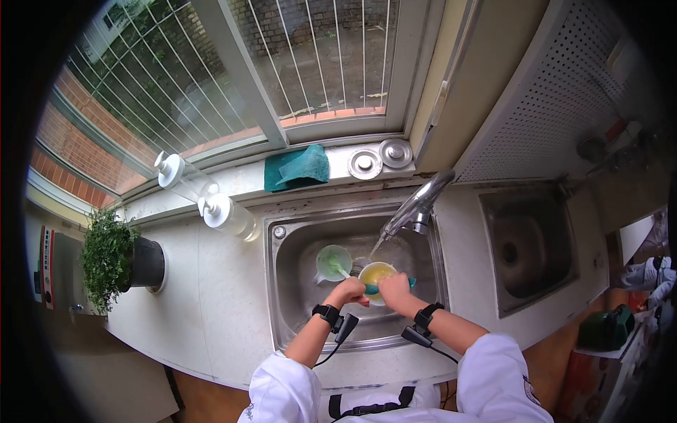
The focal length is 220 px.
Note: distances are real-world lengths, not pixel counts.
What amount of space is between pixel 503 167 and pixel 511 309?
0.426m

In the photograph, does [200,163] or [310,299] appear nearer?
[200,163]

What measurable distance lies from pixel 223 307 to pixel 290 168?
18.46 inches

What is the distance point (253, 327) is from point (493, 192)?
2.785 feet

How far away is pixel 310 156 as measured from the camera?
1.567 ft

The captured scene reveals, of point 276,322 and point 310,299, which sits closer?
point 276,322

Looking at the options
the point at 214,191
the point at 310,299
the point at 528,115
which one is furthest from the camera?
the point at 310,299

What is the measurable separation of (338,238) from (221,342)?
0.577 m

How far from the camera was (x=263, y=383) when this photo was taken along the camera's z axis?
0.261 meters

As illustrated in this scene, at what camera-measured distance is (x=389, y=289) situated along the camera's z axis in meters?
0.492

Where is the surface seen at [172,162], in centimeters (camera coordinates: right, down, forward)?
(-43.4, -13.7, 36.2)

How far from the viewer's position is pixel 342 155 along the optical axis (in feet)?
1.713

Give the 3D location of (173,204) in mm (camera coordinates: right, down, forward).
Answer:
(-602, -51, 527)

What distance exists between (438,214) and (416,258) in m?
0.185

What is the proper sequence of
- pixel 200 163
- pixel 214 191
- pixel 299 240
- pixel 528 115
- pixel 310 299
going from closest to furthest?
1. pixel 528 115
2. pixel 200 163
3. pixel 214 191
4. pixel 310 299
5. pixel 299 240

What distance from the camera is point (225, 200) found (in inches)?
17.38

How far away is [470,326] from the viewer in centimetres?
33.8

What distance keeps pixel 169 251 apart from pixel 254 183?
1.615 ft

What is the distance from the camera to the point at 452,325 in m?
0.348

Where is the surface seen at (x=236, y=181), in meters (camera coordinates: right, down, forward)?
(-0.334, -0.109, 0.536)

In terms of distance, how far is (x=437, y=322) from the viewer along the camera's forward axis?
0.366m

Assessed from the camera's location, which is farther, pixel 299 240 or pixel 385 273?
pixel 299 240

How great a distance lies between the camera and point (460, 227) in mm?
583
